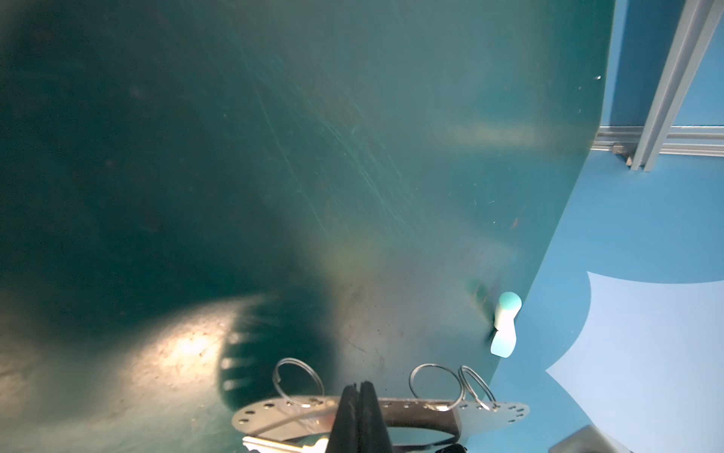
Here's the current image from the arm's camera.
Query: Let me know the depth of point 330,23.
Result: About 89 mm
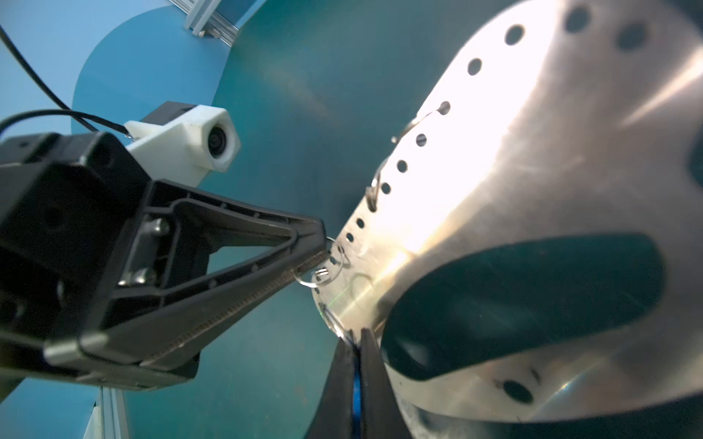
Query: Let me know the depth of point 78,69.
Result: About 449 mm
